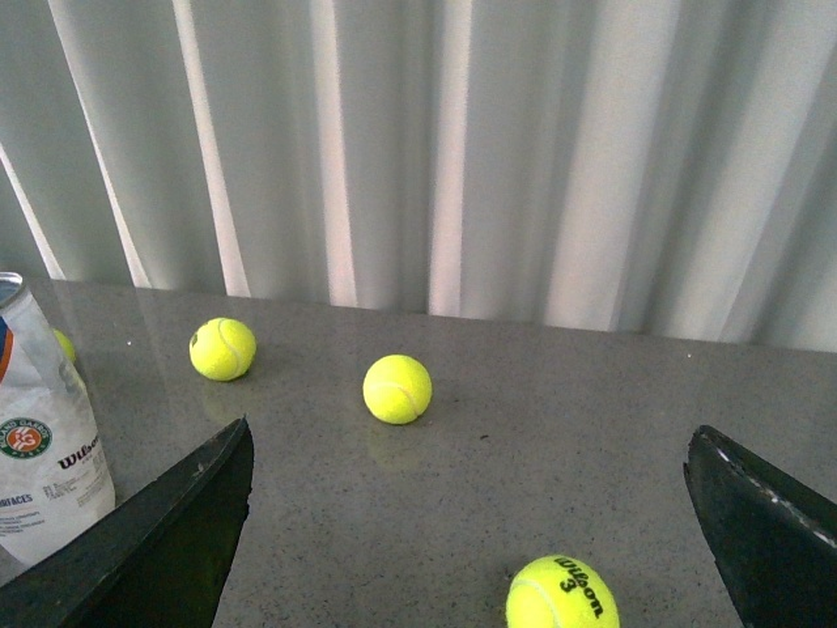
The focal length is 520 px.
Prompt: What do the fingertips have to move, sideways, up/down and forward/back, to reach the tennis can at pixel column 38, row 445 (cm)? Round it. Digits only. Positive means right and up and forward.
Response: (-24, -15, 15)

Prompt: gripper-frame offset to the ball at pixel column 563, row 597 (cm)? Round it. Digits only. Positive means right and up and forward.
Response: (7, -21, 10)

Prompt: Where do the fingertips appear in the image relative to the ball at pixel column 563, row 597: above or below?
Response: above

